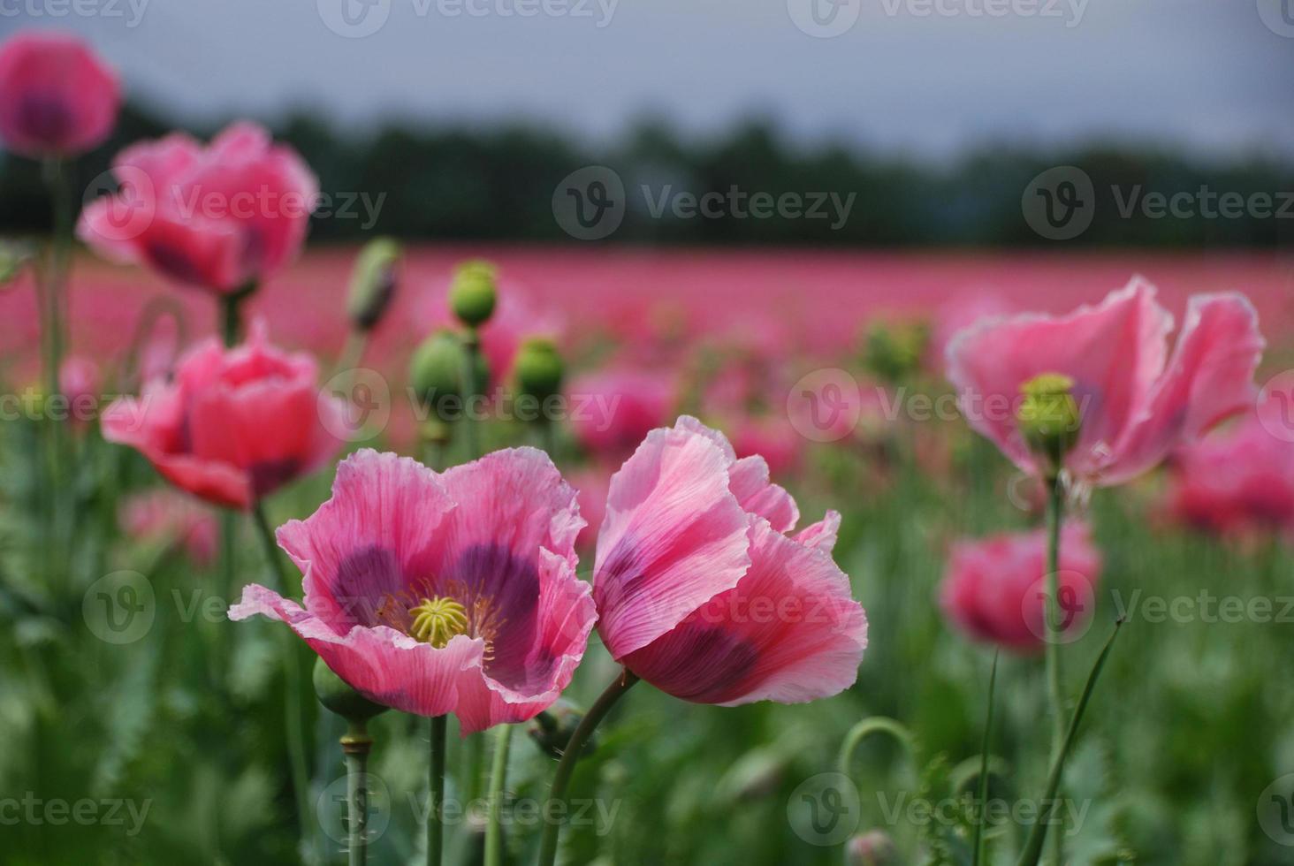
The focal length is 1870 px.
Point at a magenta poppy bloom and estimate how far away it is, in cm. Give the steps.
Pixel: (441, 585)
Edge pixels: (247, 588), (591, 606)
Apparent span = √((591 − 247)² + (606 − 588)²) = 344 px
Physical span ≈ 9.6 cm
Distance from the camera = focal length × physical span ÷ apparent span = 1870 × 9.6 ÷ 344 = 52.2 cm
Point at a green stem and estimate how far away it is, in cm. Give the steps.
Pixel: (290, 679)
Edge pixels: (259, 501), (306, 835)
Apparent span = √((306 − 259)² + (835 − 501)²) = 337 px
Physical span ≈ 13.1 cm
Distance from the camera = focal length × physical span ÷ apparent span = 1870 × 13.1 ÷ 337 = 72.7 cm
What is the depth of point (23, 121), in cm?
101.6
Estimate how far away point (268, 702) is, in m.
0.878
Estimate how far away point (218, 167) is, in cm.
88.0
